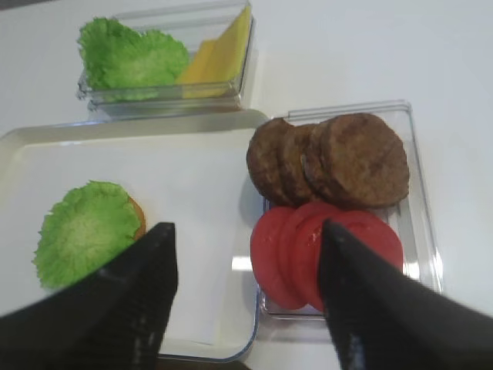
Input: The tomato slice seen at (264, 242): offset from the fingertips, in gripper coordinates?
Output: Right: 1.4 centimeters, down: 9.6 centimeters, forward: 15.7 centimeters
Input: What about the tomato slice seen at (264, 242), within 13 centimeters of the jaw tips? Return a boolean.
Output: False
